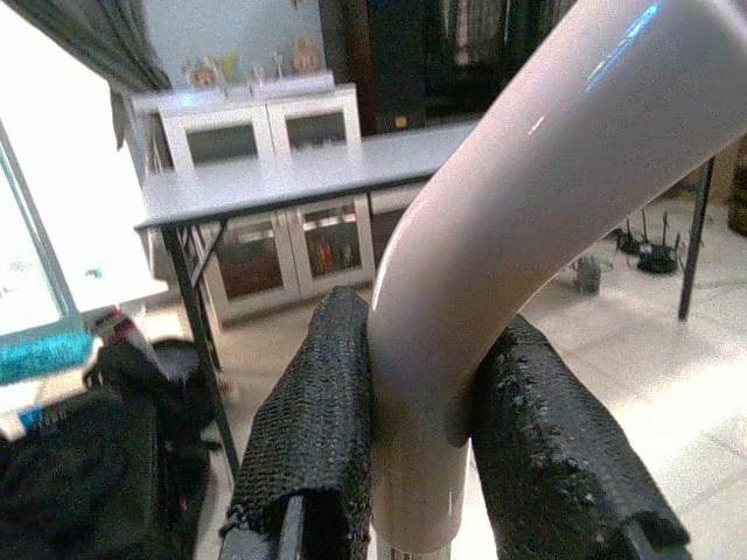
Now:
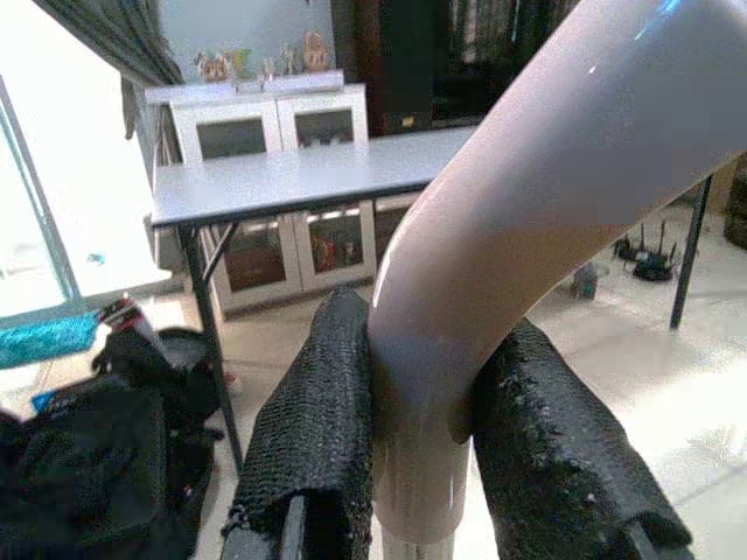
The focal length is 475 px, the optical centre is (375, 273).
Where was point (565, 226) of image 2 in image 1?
moved
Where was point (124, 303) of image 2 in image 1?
[116, 315]
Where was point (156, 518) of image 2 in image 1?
[149, 535]
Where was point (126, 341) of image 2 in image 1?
[118, 353]
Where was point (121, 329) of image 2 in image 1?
[114, 341]
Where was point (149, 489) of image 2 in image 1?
[141, 504]
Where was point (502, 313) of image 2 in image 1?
on the gripper
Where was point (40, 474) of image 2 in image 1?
[25, 492]
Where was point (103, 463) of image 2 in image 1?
[92, 479]
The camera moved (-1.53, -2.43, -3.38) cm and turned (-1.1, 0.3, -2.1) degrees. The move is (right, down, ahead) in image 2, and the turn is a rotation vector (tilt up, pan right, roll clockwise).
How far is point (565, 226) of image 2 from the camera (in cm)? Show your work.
In image 1: it moved, so can't triangulate
Depth by eye ≈ 6.2 cm
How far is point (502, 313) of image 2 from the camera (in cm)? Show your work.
In image 1: it moves with the camera, so can't triangulate
Depth by eye ≈ 6.7 cm
